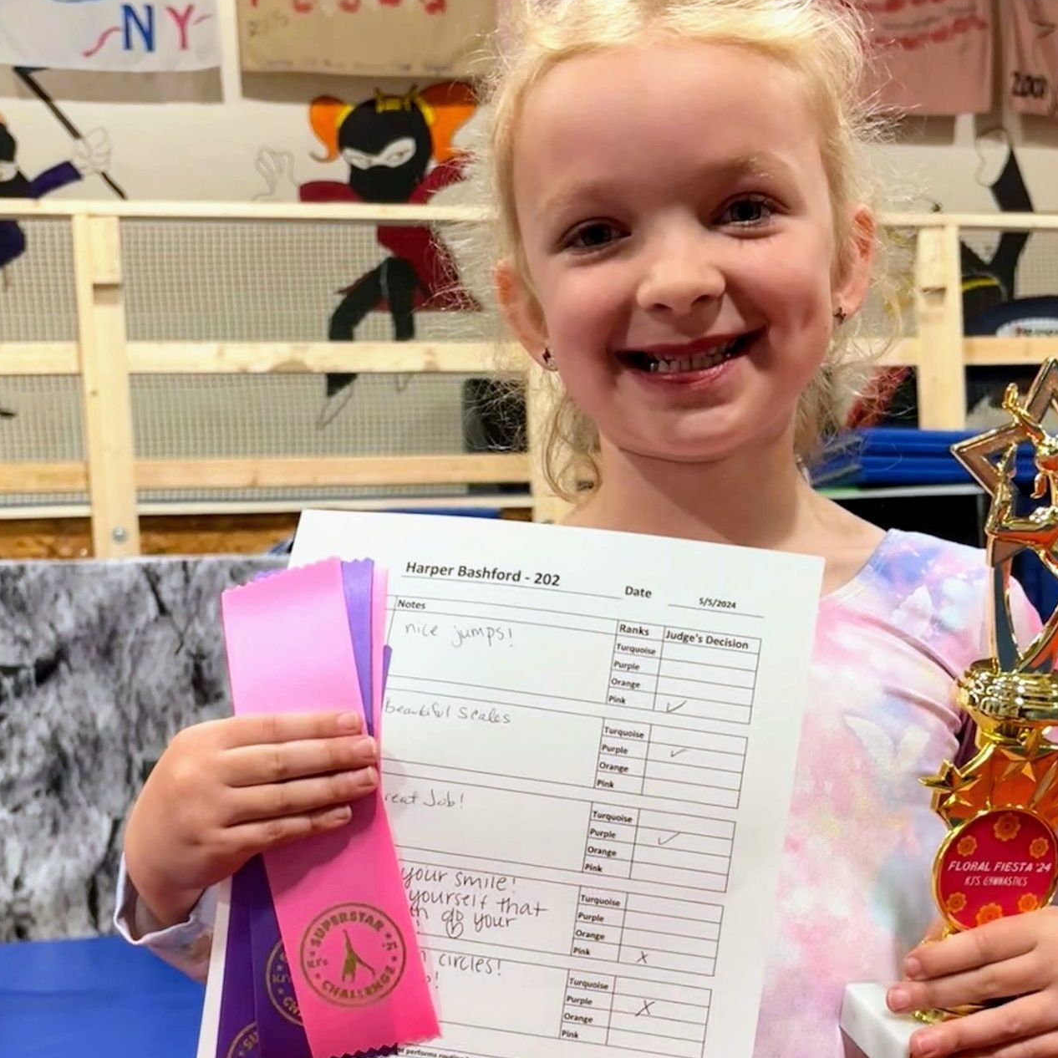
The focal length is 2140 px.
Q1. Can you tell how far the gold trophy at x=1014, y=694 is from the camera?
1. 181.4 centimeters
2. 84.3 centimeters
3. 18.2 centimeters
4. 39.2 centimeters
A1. 2

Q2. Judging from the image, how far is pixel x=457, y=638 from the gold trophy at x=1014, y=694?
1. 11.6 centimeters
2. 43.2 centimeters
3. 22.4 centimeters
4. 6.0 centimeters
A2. 3

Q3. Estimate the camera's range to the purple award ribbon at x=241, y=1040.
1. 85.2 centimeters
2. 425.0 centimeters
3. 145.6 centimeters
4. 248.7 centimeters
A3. 1

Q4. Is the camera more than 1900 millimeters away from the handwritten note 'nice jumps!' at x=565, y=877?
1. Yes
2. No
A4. 2

